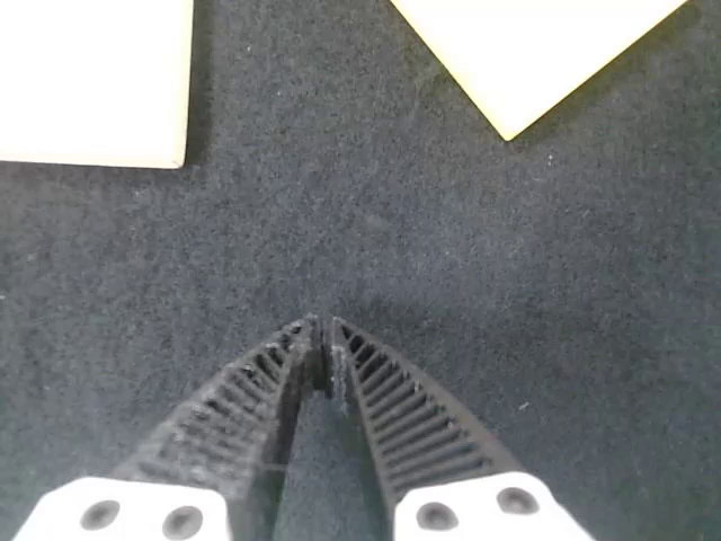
> camera to the spot at pixel column 77, row 241 distance pls
Give it in mm. Just the number.
140
> camera to the spot at pixel column 359, row 76 distance pls
Give it in mm. Just the number.
145
> camera to the spot at pixel column 522, row 152 distance pls
Give it in mm. Just the number.
145
> camera to the spot at pixel column 714, row 334 distance pls
Give it in mm. Just the number.
143
> camera to the spot at pixel column 233, row 88 distance pls
Give it in mm. Just the number.
144
> camera to the spot at pixel column 229, row 225 distance pls
Give it in mm. Just the number.
141
> From this vantage point, how far off is the spot at pixel column 167, row 258 (mm)? Just the number.
140
> What is the distance between the spot at pixel column 77, row 241 and the spot at pixel column 714, row 334, measured point to point (mm)? Just the number.
178
